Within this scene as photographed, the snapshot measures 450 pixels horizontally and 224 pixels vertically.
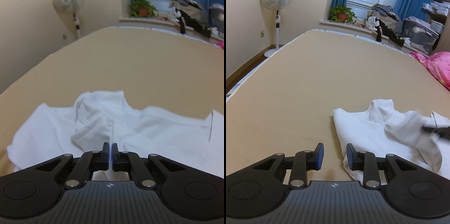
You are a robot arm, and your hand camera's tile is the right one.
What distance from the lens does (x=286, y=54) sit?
1.661 feet

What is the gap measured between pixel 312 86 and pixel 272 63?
223 mm

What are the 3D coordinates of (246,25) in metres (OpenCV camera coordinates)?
(-0.972, -0.945, 0.882)

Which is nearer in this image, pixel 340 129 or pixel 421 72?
pixel 340 129

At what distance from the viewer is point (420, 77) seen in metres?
0.699

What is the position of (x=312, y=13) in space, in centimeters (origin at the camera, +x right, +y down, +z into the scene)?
(-31.8, -129.1, 130.2)

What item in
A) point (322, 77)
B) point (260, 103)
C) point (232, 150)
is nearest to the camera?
point (232, 150)

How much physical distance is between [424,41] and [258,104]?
2241 mm

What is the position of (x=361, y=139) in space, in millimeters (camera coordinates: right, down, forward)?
(42, 47, 222)

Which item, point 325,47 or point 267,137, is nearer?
point 267,137

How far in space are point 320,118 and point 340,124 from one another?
0.195 ft

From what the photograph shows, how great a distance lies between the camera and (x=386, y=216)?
0.037 metres

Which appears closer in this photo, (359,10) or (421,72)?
(421,72)

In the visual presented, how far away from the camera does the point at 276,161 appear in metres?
0.080

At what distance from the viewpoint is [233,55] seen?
2.952 feet

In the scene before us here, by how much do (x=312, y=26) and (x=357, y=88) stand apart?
1539 millimetres

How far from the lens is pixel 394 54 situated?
36.53 inches

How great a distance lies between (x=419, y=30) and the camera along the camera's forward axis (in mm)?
1367

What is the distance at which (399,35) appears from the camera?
5.470ft

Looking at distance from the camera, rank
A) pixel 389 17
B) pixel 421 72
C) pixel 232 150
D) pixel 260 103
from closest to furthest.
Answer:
pixel 232 150
pixel 260 103
pixel 421 72
pixel 389 17

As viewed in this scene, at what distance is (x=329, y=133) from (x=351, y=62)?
1.309 feet

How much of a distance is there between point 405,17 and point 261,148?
102.73 inches

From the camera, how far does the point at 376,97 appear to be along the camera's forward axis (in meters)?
0.392
